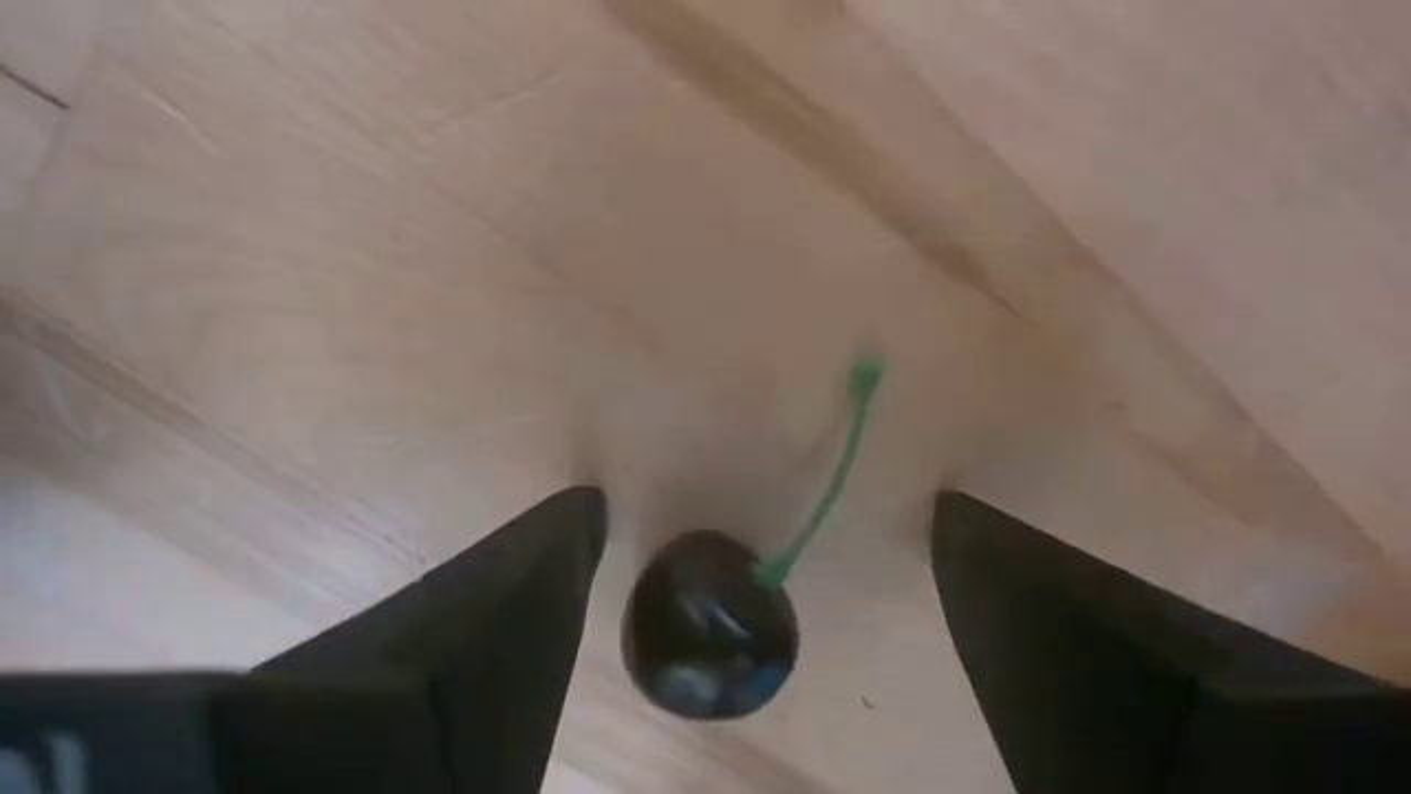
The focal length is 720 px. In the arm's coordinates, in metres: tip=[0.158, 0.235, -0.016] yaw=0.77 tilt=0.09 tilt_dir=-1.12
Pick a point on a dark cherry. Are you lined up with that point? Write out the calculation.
Dark cherry: at (708, 625)
Going straight down, the gripper lands at: (774, 514)
Offset right in the picture ≈ -0.009 m
Offset up in the picture ≈ -0.007 m
Picture right, in the arm's axes = (cos(yaw), sin(yaw)) = (cos(0.77), sin(0.77)) = (0.718, 0.696)
Picture up, in the arm's axes = (-sin(yaw), cos(yaw)) = (-0.696, 0.718)
Move = offset right * picture right + offset up * picture up = -0.009 * (0.718, 0.696) + (-0.007) * (-0.696, 0.718) = (-0.002, -0.011) m
Goal = tip + move = (0.158, 0.235) + (-0.002, -0.011) = (0.156, 0.224) m
Length of the move = sqrt((-0.002)^2 + (-0.011)^2) = 0.011 m
Lined up (within 0.02 m)? 0.011 < 0.02, so yes
